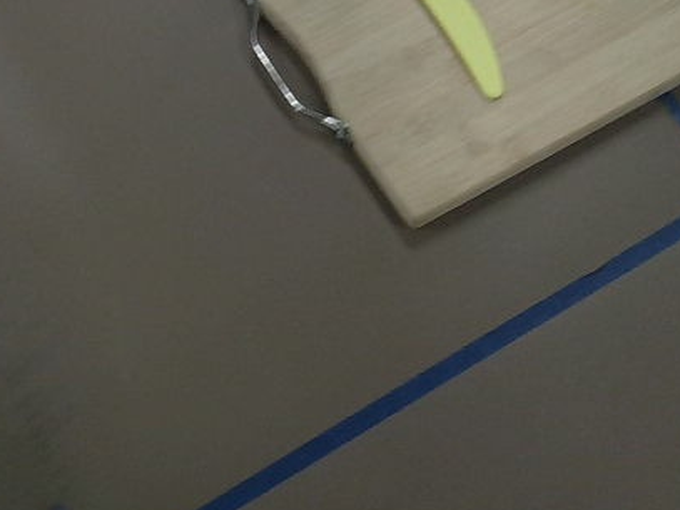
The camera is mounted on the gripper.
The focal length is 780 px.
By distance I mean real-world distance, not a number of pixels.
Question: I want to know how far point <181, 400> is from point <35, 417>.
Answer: ~76 millimeters.

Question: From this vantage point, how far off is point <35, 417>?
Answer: ~396 millimeters.

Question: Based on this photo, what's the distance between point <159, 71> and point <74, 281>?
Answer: ~135 millimeters.

